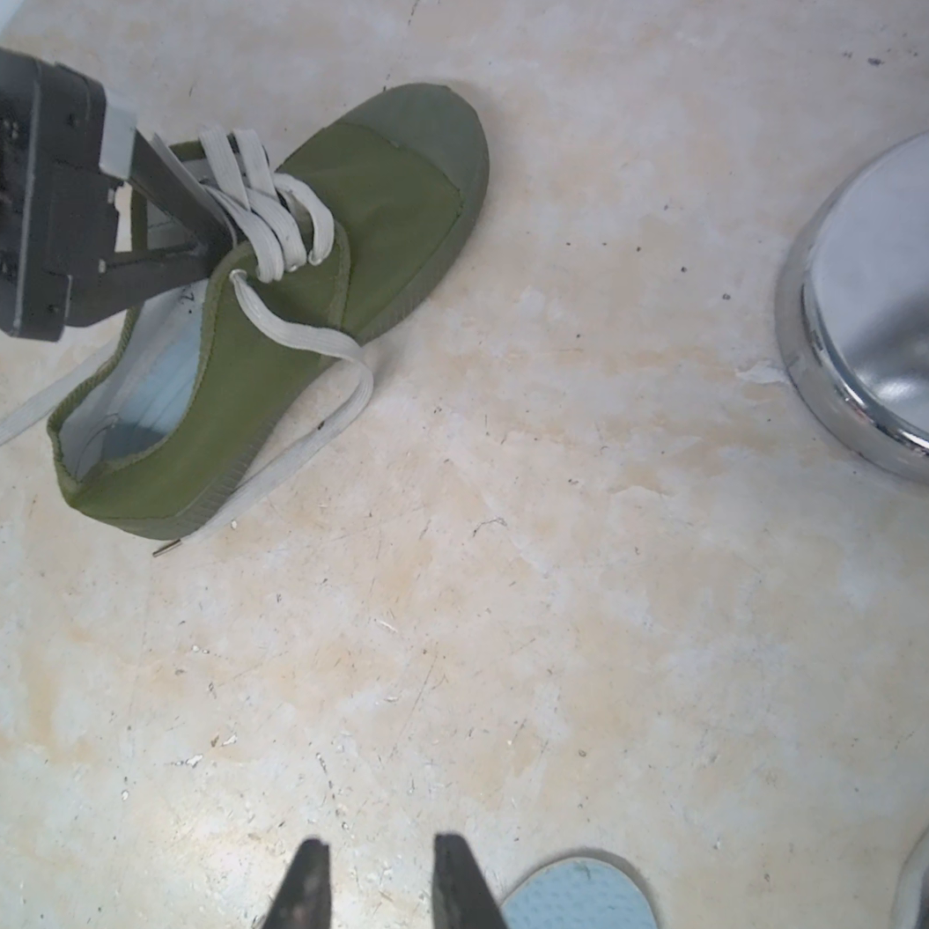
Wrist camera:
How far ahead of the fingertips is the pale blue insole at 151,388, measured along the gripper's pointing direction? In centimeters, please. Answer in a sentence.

The forward distance from the fingertips along the tool axis to the pale blue insole at 151,388 is 20.6cm.

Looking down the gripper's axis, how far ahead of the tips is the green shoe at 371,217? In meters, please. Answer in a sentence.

Looking down the gripper's axis, the fingertips are behind the green shoe at 371,217 by 0.236m.

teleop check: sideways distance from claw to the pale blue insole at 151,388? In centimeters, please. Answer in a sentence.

Relative to the jaws, the side-to-side position of the pale blue insole at 151,388 is 11.1cm left.

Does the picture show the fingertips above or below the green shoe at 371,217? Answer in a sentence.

The fingertips appear below the green shoe at 371,217 in the picture.

